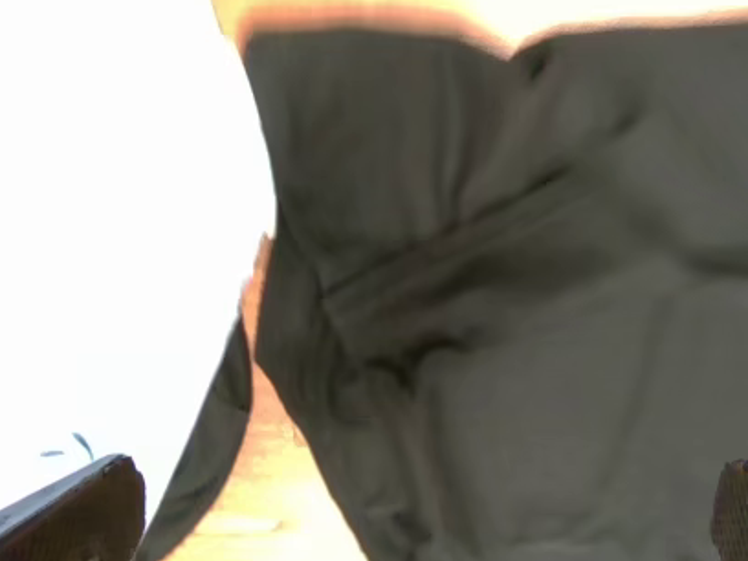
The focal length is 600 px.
Question: How far forward until the jaws are level with the black cloth at [642, 255]?
Answer: 221 mm.

Question: Relative to my fingertips, how far to the side is the black cloth at [642, 255]?
Answer: Right: 113 mm.

